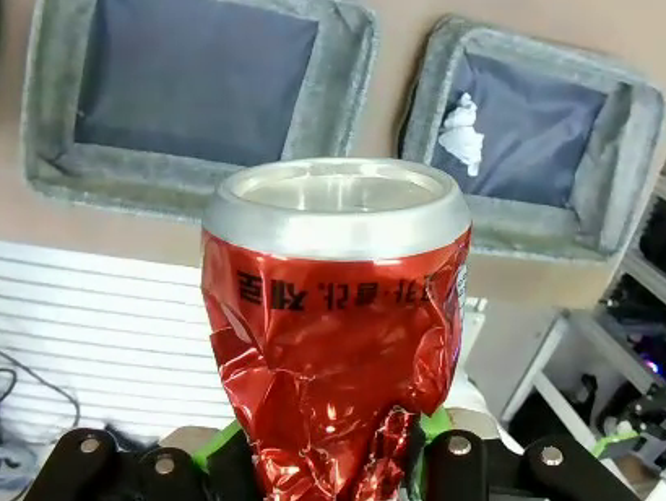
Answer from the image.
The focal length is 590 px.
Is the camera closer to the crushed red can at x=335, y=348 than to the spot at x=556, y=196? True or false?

True.

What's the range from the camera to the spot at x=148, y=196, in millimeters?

534

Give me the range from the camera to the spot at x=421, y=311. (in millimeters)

111

